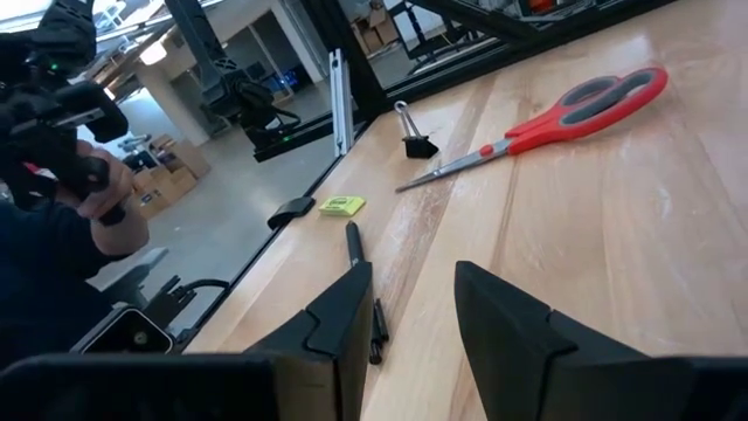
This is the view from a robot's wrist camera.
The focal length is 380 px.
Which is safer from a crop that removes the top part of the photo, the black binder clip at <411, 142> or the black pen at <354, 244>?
The black pen
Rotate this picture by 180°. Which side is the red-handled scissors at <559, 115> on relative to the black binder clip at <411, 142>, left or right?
Left
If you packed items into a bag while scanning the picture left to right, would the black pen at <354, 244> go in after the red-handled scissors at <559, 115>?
No
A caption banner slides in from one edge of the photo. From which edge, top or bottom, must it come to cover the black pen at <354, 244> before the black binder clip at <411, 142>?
Bottom
